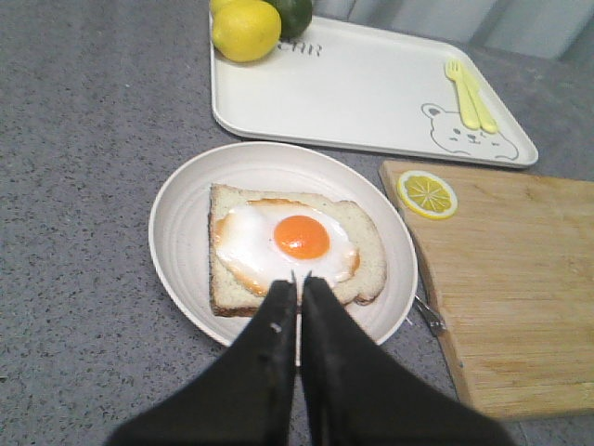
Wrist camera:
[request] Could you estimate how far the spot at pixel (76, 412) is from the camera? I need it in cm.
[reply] 24.2 centimeters
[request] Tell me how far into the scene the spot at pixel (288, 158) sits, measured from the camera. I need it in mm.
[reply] 399 millimeters
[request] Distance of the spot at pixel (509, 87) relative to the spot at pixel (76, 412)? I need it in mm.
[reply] 662 millimeters
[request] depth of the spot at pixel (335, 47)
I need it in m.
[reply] 0.605 meters
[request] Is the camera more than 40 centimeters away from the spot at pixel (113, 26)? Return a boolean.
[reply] true
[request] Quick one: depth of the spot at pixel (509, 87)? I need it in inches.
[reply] 26.3 inches
